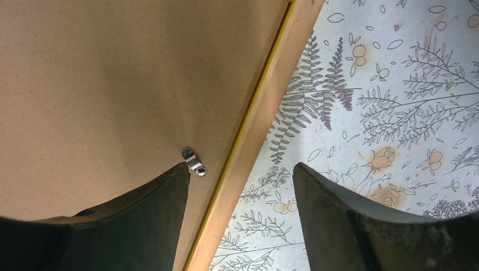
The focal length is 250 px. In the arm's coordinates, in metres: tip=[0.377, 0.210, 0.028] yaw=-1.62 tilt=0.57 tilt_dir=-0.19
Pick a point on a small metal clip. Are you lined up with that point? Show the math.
Small metal clip: pixel (187, 152)
Spot straight below the gripper: (238, 157)
Gap right in the image ≈ -0.034 m
Gap up in the image ≈ 0.005 m
Image right, in the arm's axes = (cos(yaw), sin(yaw)) = (cos(-1.62), sin(-1.62)) = (-0.049, -0.999)
Image up, in the arm's axes = (-sin(yaw), cos(yaw)) = (0.999, -0.049)
Move = gap right × image right + gap up × image up = -0.034 × (-0.049, -0.999) + 0.005 × (0.999, -0.049) = (0.007, 0.034) m
Goal = tip + move = (0.377, 0.210) + (0.007, 0.034) = (0.384, 0.244) m
Length of the move = √(0.007² + 0.034²) = 0.035 m
Lined up (within 0.02 m)? 0.035 ≥ 0.02, so no
